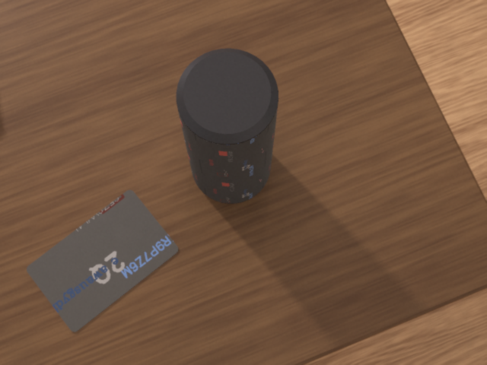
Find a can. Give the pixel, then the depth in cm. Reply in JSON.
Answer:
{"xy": [228, 122], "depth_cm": 40.6}

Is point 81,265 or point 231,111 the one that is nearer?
point 231,111

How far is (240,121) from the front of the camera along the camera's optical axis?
0.406 meters

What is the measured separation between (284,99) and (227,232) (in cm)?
10.2

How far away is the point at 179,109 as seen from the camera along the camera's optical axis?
0.411 metres

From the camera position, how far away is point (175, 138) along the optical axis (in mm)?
545

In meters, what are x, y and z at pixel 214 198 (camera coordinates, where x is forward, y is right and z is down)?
(0.522, -0.019, 0.010)

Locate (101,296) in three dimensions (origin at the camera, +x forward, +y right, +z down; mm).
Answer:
(516, -91, 73)

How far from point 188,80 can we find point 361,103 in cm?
17.7

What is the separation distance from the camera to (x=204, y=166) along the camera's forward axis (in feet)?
1.506

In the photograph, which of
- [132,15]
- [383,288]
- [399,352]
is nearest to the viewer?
[383,288]

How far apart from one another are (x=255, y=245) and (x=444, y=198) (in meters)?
0.130

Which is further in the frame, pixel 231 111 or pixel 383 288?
pixel 383 288

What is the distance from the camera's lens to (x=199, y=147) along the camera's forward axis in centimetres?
42.8

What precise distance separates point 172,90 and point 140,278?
0.132 metres

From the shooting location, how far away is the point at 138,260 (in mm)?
522

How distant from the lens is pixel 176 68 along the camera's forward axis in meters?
0.559

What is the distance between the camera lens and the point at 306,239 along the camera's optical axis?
52.7 cm
